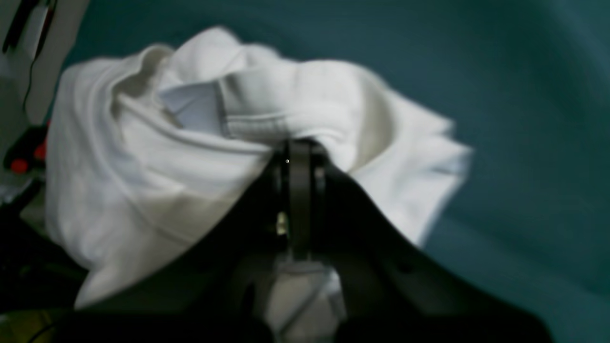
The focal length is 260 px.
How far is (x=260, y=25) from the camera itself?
18.9cm

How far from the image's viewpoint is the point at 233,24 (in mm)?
201

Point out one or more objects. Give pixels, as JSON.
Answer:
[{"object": "T-shirt", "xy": [190, 157]}]
